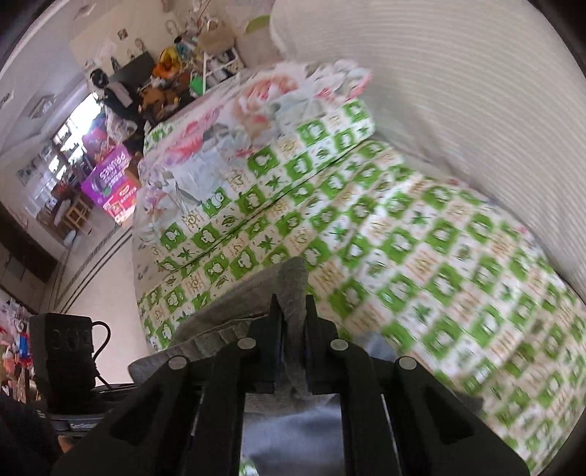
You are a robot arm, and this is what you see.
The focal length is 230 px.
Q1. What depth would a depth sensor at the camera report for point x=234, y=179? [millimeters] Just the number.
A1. 320

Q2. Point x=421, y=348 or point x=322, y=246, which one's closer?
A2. point x=421, y=348

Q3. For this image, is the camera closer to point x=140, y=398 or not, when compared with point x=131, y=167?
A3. yes

